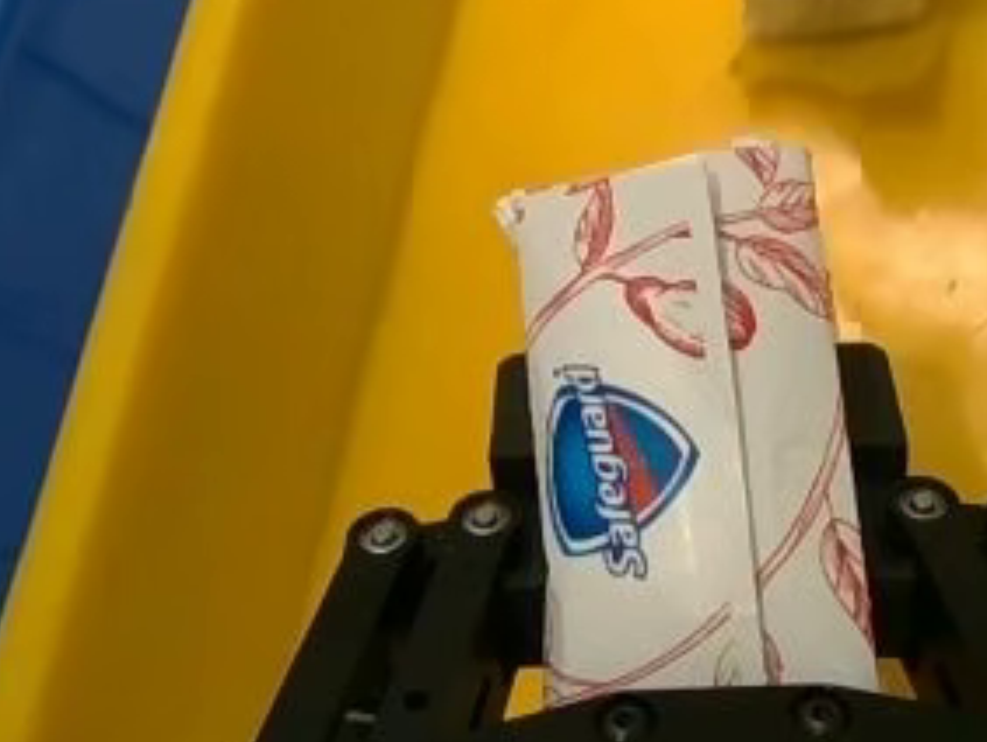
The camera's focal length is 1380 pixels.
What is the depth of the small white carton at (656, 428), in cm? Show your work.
True span ≈ 3.5 cm
Edges: (533, 440), (840, 411)
Span in the image = √((840 − 533)² + (440 − 411)²) = 308 px
Depth = focal length × true span / span in the image = 1380 × 3.5 / 308 = 15.7 cm
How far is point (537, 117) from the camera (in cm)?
27.9
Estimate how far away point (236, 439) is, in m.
0.232
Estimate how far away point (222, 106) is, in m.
0.222
